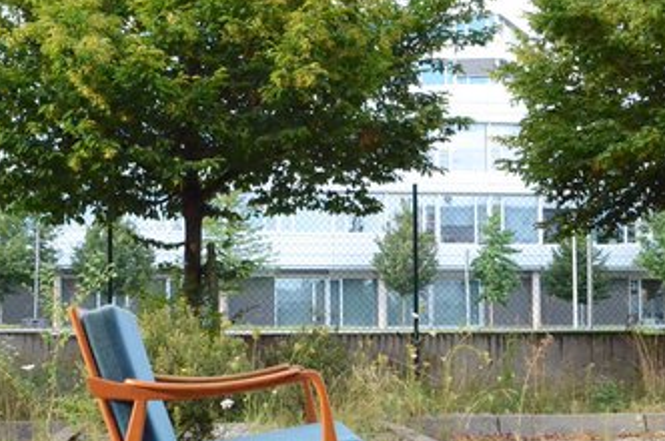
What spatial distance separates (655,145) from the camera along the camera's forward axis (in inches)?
570

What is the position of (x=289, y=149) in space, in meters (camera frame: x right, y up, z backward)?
(-0.46, 0.76, -13.99)

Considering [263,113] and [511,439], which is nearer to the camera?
[511,439]

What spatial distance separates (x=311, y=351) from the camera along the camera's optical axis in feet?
39.9

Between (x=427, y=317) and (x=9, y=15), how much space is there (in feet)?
19.6

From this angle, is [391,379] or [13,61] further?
[13,61]

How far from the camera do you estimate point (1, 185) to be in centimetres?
1417

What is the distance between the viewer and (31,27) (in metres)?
12.8

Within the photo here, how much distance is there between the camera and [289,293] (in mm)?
17205

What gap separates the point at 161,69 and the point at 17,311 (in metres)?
17.9

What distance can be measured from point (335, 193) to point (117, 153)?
3373 millimetres

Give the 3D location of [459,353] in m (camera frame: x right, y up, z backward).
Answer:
(1.38, -1.45, -14.27)

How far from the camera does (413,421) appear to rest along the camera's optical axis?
35.5 ft

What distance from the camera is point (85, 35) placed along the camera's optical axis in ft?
41.2

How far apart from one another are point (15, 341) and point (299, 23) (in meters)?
4.50

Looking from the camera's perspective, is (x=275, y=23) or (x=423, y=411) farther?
(x=275, y=23)

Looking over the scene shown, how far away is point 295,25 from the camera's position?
42.0ft

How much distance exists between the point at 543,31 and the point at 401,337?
12.9 ft

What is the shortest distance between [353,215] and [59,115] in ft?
13.8

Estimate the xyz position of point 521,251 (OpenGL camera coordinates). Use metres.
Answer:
(7.29, -1.21, -51.05)

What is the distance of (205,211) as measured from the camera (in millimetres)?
15597
